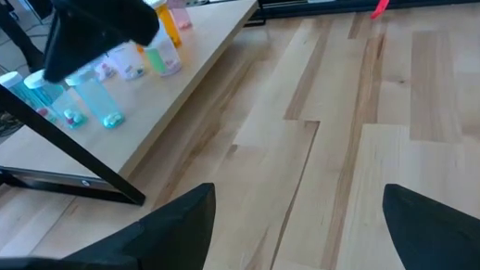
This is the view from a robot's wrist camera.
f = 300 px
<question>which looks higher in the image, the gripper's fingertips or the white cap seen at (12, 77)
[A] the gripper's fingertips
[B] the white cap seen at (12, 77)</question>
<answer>[B] the white cap seen at (12, 77)</answer>
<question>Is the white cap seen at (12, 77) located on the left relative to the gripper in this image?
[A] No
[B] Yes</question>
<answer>[B] Yes</answer>
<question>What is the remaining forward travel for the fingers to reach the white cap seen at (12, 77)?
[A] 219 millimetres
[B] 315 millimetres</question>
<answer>[A] 219 millimetres</answer>
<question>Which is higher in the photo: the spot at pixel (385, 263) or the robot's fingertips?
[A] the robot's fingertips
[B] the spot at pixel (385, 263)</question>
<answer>[A] the robot's fingertips</answer>
